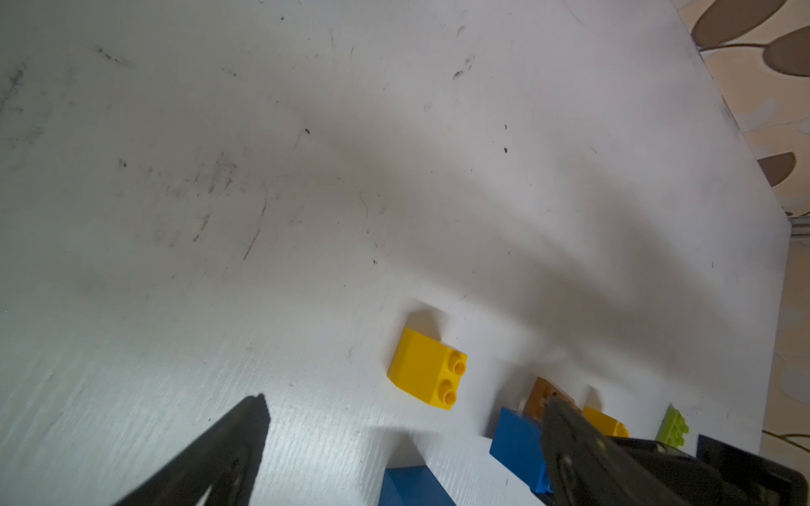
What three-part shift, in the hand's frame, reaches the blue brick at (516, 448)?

The move is 78 millimetres right, 117 millimetres down and 56 millimetres forward.

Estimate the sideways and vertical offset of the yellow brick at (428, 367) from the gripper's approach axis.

The in-plane displacement from the gripper axis to the yellow brick at (428, 367) amounts to 14 millimetres right and 41 millimetres down.

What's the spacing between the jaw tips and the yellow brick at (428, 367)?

roughly 69 millimetres

